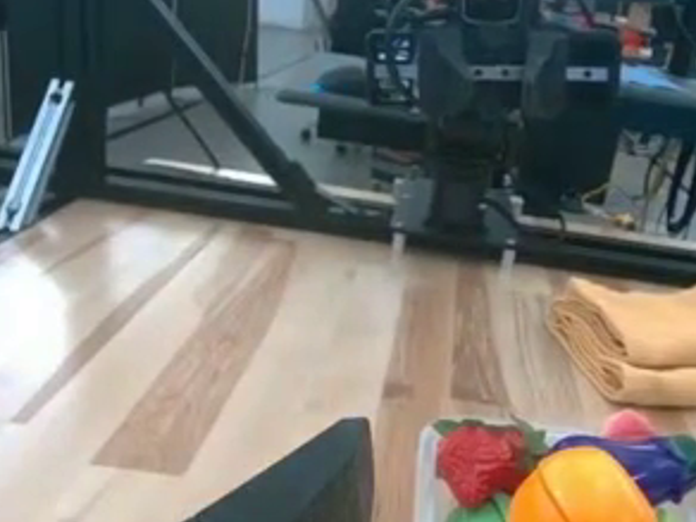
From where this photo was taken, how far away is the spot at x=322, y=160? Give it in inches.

43.4 in

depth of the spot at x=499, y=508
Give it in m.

0.305 m

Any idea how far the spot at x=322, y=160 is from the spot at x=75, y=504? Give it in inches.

30.6 in

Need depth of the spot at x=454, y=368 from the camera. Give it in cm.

53.5 cm

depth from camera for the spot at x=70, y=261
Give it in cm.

65.0 cm

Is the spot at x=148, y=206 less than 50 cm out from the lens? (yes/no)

no

